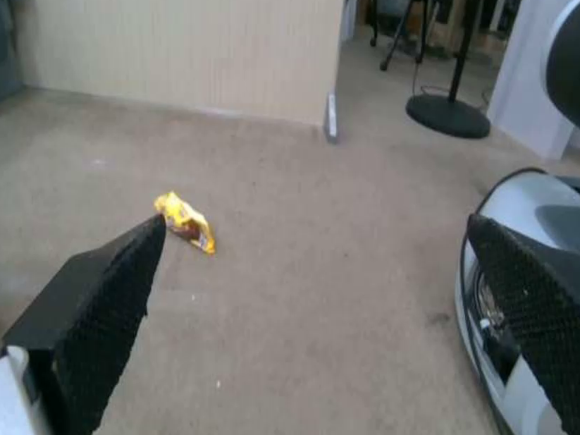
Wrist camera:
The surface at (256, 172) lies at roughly 44.2 in from the camera.
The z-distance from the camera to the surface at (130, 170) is 41.2 in.
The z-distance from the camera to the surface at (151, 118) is 53.3 in.
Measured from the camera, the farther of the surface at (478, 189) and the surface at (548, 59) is the surface at (478, 189).
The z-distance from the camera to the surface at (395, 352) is 26.4 in.
